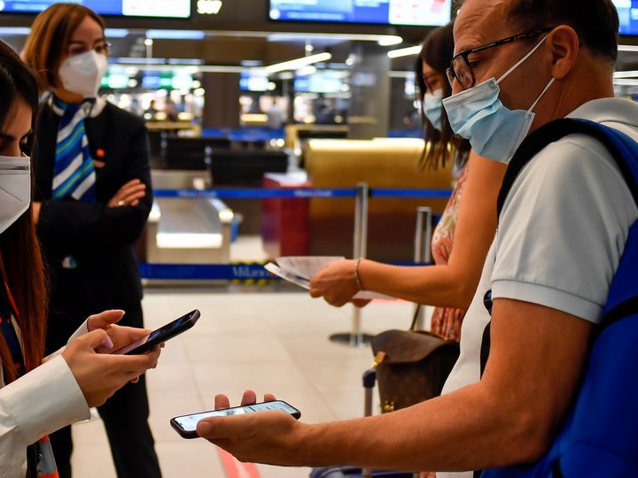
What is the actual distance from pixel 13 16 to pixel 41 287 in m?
6.41

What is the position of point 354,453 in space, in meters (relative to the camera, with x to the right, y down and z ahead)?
(0.05, 0.28, 1.11)

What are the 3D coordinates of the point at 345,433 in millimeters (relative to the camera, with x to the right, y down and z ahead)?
(34, 253, 1117)

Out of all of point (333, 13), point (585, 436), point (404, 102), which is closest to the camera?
point (585, 436)

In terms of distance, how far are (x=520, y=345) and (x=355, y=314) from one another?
5.06 meters

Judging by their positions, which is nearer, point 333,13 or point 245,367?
point 245,367

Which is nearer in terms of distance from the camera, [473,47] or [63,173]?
[473,47]

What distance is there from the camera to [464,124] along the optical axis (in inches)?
54.3

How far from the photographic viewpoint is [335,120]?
70.6ft

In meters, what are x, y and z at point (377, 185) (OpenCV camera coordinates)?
(0.58, -0.53, 8.64)

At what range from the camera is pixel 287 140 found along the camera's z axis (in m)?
18.7

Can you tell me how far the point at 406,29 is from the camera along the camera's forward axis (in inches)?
327

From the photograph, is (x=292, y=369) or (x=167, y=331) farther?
(x=292, y=369)

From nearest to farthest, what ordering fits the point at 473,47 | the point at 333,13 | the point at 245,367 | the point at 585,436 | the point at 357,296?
1. the point at 585,436
2. the point at 473,47
3. the point at 357,296
4. the point at 245,367
5. the point at 333,13

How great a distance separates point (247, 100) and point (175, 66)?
16.9ft

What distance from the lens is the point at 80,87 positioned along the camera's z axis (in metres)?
2.65

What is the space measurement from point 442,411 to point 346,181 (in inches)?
297

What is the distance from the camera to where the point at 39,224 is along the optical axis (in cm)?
253

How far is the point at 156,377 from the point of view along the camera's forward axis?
5.23 meters

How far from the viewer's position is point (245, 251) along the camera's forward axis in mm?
10681

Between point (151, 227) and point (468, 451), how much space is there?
7306 millimetres

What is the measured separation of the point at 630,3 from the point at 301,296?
4.48 metres

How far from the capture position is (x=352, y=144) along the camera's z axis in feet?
28.4
